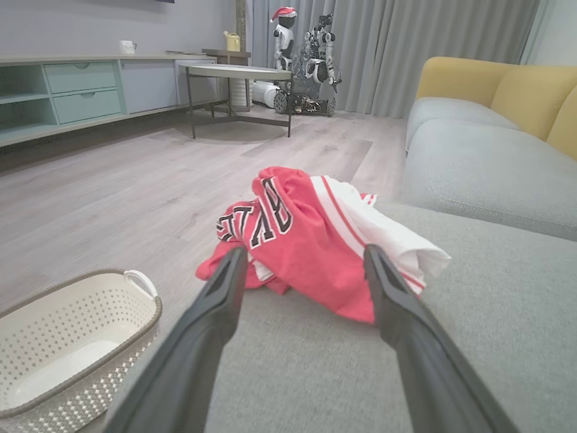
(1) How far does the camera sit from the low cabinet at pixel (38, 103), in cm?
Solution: roughly 156.9 centimetres
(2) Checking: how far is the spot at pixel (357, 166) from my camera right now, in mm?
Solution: roughly 1853 millimetres
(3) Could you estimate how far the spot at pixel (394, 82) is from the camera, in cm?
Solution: roughly 348.8 centimetres
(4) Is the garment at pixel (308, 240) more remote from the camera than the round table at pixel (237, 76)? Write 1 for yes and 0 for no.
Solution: 0
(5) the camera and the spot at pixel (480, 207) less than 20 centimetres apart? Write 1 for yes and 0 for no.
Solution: 0
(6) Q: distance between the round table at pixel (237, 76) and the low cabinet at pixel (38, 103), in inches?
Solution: roughly 42.8 inches
